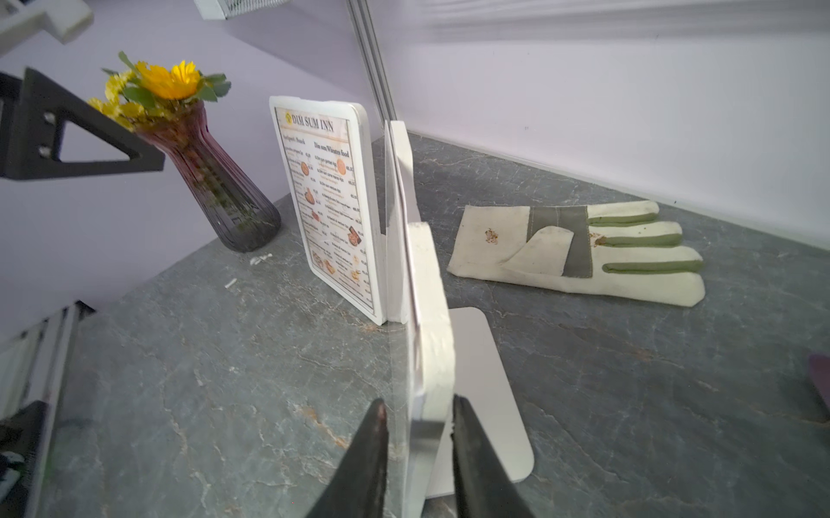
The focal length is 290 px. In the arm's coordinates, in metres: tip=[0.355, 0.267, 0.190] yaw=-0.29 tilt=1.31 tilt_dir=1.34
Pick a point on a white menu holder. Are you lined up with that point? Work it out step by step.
White menu holder: at (482, 385)
Going straight down, the gripper lands at: (475, 517)
Offset right in the picture ≈ 0.019 m
Offset up in the picture ≈ 0.086 m
Picture right, in the arm's axes = (cos(yaw), sin(yaw)) = (cos(-0.29), sin(-0.29)) = (0.958, -0.286)
Picture up, in the arm's axes = (-sin(yaw), cos(yaw)) = (0.286, 0.958)
Move = offset right · picture right + offset up · picture up = 0.019 · (0.958, -0.286) + 0.086 · (0.286, 0.958) = (0.043, 0.077) m
Goal = tip + move = (0.355, 0.267) + (0.043, 0.077) = (0.398, 0.344) m
Distance to move = √(0.043² + 0.077²) = 0.088 m
Lined up (within 0.02 m)? 0.088 ≥ 0.02, so no
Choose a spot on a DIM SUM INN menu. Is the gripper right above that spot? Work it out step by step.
DIM SUM INN menu: at (330, 173)
Going straight down, the gripper lands at: (475, 517)
Offset right in the picture ≈ -0.095 m
Offset up in the picture ≈ 0.223 m
Picture right, in the arm's axes = (cos(yaw), sin(yaw)) = (cos(-0.29), sin(-0.29)) = (0.958, -0.286)
Picture up, in the arm's axes = (-sin(yaw), cos(yaw)) = (0.286, 0.958)
Move = offset right · picture right + offset up · picture up = -0.095 · (0.958, -0.286) + 0.223 · (0.286, 0.958) = (-0.027, 0.241) m
Goal = tip + move = (0.355, 0.267) + (-0.027, 0.241) = (0.328, 0.508) m
Distance to move = √((-0.027)² + 0.241²) = 0.243 m
Lined up (within 0.02 m)? 0.243 ≥ 0.02, so no
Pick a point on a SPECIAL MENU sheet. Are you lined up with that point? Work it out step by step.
SPECIAL MENU sheet: at (312, 134)
Going straight down, the gripper lands at: (475, 517)
Offset right in the picture ≈ -0.103 m
Offset up in the picture ≈ 0.244 m
Picture right, in the arm's axes = (cos(yaw), sin(yaw)) = (cos(-0.29), sin(-0.29)) = (0.958, -0.286)
Picture up, in the arm's axes = (-sin(yaw), cos(yaw)) = (0.286, 0.958)
Move = offset right · picture right + offset up · picture up = -0.103 · (0.958, -0.286) + 0.244 · (0.286, 0.958) = (-0.029, 0.263) m
Goal = tip + move = (0.355, 0.267) + (-0.029, 0.263) = (0.326, 0.530) m
Distance to move = √((-0.029)² + 0.263²) = 0.265 m
Lined up (within 0.02 m)? 0.265 ≥ 0.02, so no
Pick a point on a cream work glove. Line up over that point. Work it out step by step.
Cream work glove: at (586, 249)
Going straight down, the gripper lands at: (475, 517)
Offset right in the picture ≈ 0.159 m
Offset up in the picture ≈ 0.216 m
Picture right, in the arm's axes = (cos(yaw), sin(yaw)) = (cos(-0.29), sin(-0.29)) = (0.958, -0.286)
Picture up, in the arm's axes = (-sin(yaw), cos(yaw)) = (0.286, 0.958)
Move = offset right · picture right + offset up · picture up = 0.159 · (0.958, -0.286) + 0.216 · (0.286, 0.958) = (0.214, 0.161) m
Goal = tip + move = (0.355, 0.267) + (0.214, 0.161) = (0.569, 0.428) m
Distance to move = √(0.214² + 0.161²) = 0.268 m
Lined up already (within 0.02 m)? 0.268 ≥ 0.02, so no
